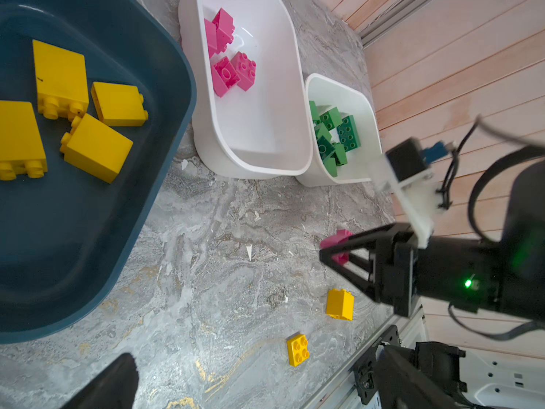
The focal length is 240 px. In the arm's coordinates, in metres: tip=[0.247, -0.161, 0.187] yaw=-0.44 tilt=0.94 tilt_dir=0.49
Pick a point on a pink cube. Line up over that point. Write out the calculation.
Pink cube: at (244, 66)
Spot straight below the gripper: (130, 321)
Error right in the image ≈ 0.102 m
Error up in the image ≈ 0.304 m
Image right, in the arm's axes = (cos(yaw), sin(yaw)) = (cos(-0.44), sin(-0.44)) = (0.905, -0.426)
Image up, in the arm's axes = (-sin(yaw), cos(yaw)) = (0.426, 0.905)
Move = error right × image right + error up × image up = 0.102 × (0.905, -0.426) + 0.304 × (0.426, 0.905) = (0.222, 0.232) m
New position = tip + move = (0.247, -0.161) + (0.222, 0.232) = (0.469, 0.071) m
Length of the move = √(0.222² + 0.232²) = 0.321 m
Already lined up (within 0.02 m)? 0.321 ≥ 0.02, so no
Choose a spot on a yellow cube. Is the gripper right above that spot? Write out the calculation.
Yellow cube: at (4, 122)
Spot straight below the gripper: (130, 321)
Error right in the image ≈ -0.102 m
Error up in the image ≈ 0.130 m
Image right, in the arm's axes = (cos(yaw), sin(yaw)) = (cos(-0.44), sin(-0.44)) = (0.905, -0.426)
Image up, in the arm's axes = (-sin(yaw), cos(yaw)) = (0.426, 0.905)
Move = error right × image right + error up × image up = -0.102 × (0.905, -0.426) + 0.130 × (0.426, 0.905) = (-0.037, 0.161) m
New position = tip + move = (0.247, -0.161) + (-0.037, 0.161) = (0.210, 0.000) m
Length of the move = √((-0.037)² + 0.161²) = 0.165 m
Lined up (within 0.02 m)? 0.165 ≥ 0.02, so no
